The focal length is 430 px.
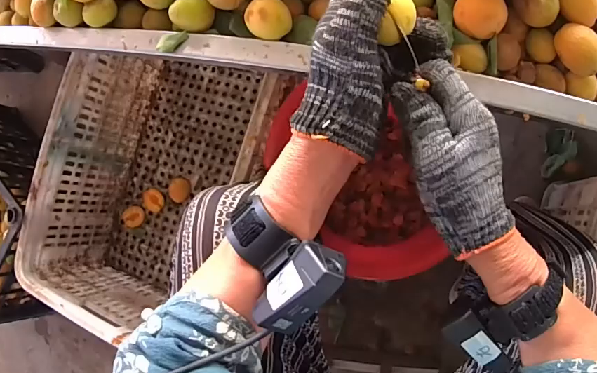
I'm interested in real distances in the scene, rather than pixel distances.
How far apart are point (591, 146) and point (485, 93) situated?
0.544 meters

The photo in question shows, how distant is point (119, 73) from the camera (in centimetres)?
74.7

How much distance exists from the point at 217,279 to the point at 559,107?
321 mm

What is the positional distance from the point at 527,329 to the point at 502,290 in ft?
0.120

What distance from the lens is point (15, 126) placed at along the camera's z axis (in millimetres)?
924

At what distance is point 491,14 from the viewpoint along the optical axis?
33.5 centimetres

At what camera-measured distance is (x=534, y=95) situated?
33.5 centimetres

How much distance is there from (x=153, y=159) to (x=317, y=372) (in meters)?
0.624

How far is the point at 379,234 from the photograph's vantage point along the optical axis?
0.693 metres

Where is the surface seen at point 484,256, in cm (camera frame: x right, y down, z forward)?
(12.5, 4.8, 26.8)

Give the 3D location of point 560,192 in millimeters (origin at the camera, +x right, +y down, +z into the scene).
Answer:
(483, 18, 688)

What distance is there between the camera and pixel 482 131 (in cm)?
25.8

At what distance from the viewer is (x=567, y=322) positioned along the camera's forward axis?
0.260 meters

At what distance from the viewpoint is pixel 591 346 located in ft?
0.838

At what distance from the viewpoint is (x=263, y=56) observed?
38.3 cm

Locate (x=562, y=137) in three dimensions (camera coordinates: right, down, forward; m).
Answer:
(0.529, -0.089, 0.742)
